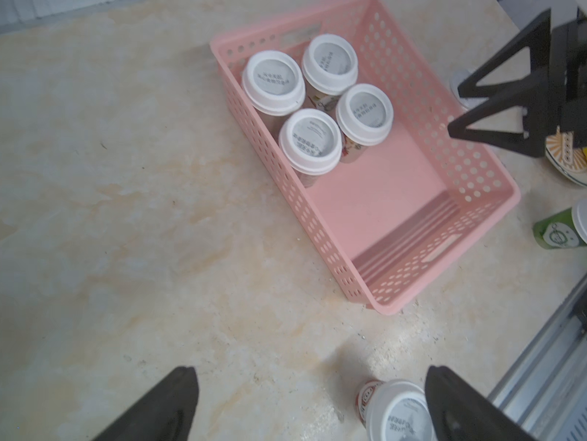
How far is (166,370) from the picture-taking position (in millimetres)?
257

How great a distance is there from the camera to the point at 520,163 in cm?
42.5

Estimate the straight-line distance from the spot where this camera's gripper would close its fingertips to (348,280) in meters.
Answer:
0.190

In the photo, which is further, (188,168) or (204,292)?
(188,168)

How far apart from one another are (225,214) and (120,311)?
146mm

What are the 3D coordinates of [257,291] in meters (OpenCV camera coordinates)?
(-0.042, 0.081, 0.293)

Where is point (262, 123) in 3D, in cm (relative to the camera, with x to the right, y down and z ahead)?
(-3.3, -9.5, 26.7)

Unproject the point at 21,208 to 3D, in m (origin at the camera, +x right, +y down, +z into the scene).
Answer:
(-0.293, -0.012, 0.278)

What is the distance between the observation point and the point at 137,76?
0.346m

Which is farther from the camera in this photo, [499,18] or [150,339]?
[499,18]

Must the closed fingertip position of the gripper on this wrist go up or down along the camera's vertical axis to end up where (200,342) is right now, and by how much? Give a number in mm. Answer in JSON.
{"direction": "down", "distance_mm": 71}

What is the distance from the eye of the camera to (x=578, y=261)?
1.286ft

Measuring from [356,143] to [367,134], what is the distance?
0.91 inches

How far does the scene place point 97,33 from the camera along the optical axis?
1.161 ft

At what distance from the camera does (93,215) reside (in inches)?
11.34

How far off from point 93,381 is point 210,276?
0.141 m

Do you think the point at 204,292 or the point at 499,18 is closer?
the point at 204,292

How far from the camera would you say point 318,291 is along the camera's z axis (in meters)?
0.305

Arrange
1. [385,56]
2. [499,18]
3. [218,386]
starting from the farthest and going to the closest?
[499,18] → [385,56] → [218,386]

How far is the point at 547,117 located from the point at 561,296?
354mm

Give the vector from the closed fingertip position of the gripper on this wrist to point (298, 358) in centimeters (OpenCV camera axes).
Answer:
(0.3, 9.5, 18.8)

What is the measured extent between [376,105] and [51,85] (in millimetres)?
400

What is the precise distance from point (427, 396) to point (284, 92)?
29.3 cm

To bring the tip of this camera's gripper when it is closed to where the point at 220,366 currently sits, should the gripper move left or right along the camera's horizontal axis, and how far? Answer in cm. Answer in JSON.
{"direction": "left", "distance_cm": 8.3}

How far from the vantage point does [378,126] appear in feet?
0.966

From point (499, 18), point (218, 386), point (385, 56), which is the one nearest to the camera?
point (218, 386)

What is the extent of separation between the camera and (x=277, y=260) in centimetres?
30.7
